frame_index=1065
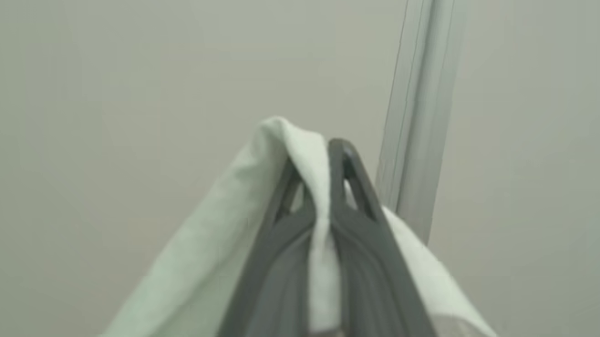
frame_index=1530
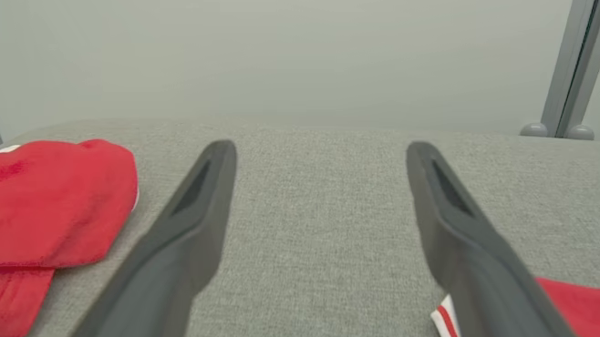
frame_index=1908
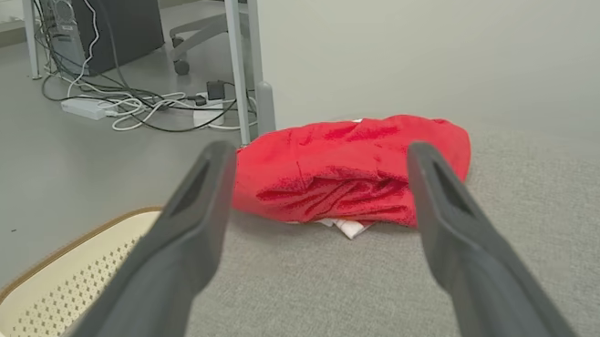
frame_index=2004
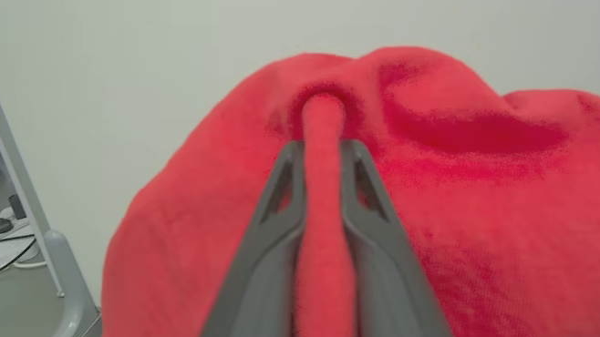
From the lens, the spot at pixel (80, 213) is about seventy-three centimetres away.
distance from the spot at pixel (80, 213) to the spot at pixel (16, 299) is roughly forty-two centimetres
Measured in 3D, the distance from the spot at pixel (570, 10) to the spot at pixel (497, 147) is thirty-six centimetres.
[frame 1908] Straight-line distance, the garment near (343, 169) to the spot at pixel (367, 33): fifty-nine centimetres.
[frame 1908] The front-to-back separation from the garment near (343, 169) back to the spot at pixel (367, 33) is fifty-two centimetres.
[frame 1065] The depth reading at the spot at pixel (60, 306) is forty centimetres.
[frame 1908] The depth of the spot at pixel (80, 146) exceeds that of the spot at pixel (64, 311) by sixty-eight centimetres.
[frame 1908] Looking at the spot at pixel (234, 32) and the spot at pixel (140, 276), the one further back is the spot at pixel (234, 32).
